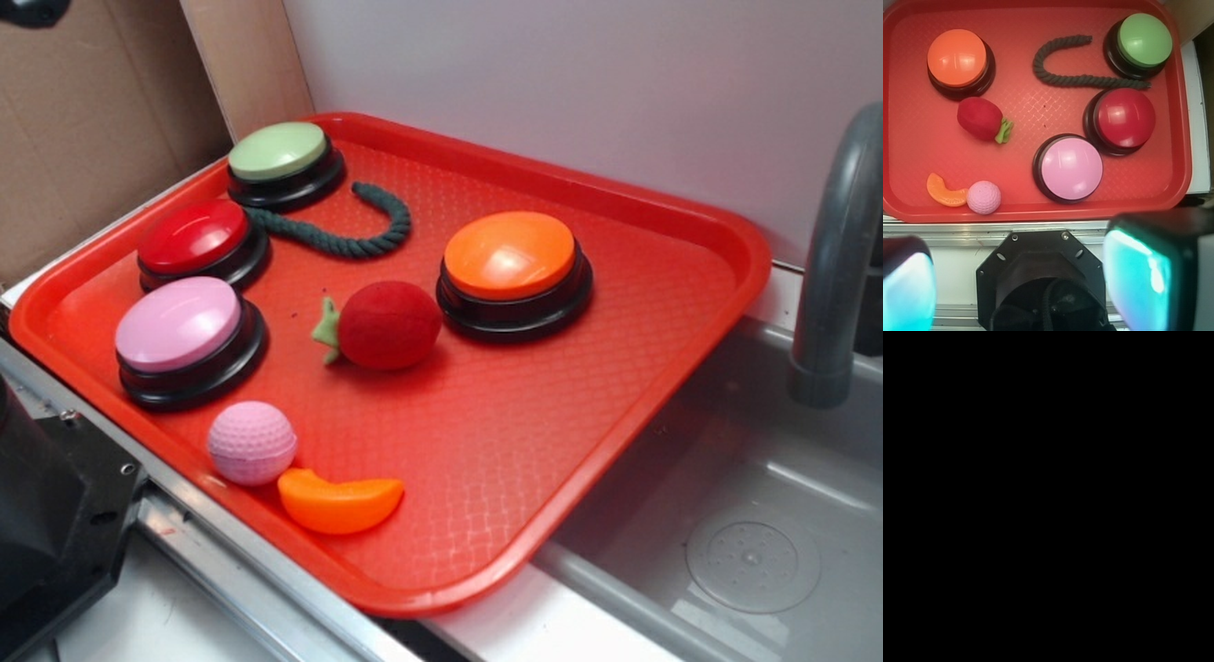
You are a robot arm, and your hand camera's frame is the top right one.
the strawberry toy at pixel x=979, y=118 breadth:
4 centimeters.
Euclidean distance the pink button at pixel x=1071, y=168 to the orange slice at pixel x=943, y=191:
16 centimeters.
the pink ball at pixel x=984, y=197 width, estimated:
4 centimeters.
